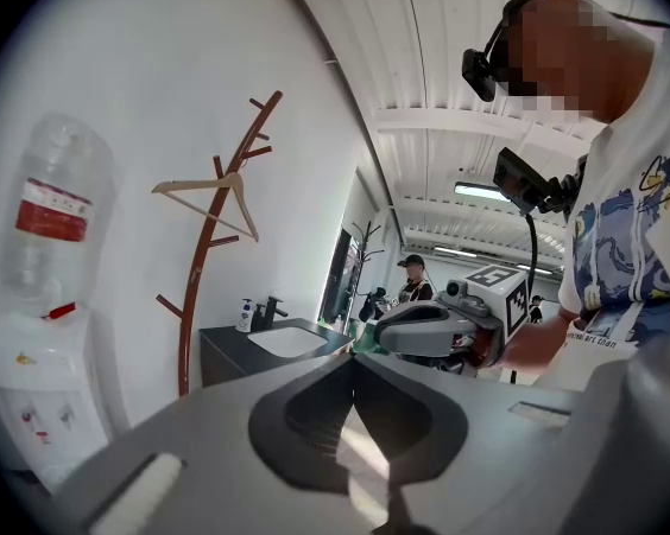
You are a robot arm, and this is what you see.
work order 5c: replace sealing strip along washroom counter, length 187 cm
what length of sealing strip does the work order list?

the work order lists 187 cm of sealing strip.

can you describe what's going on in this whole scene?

it's a white-walled room with a ribbed ceiling and strip lights, seen from close to a dark gripper. a person wearing head-mounted gear stands on the right by a handheld device with a black and white marker on it, and another person in a cap is further back. there's also a water dispenser, a wooden coat stand and a sink along the left side.

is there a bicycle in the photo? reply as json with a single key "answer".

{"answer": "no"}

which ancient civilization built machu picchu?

machu picchu was built by the inca.

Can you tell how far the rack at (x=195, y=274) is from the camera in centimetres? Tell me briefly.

It's roughly 44.0 centimetres from the lens.

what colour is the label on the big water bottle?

the label is red and white.

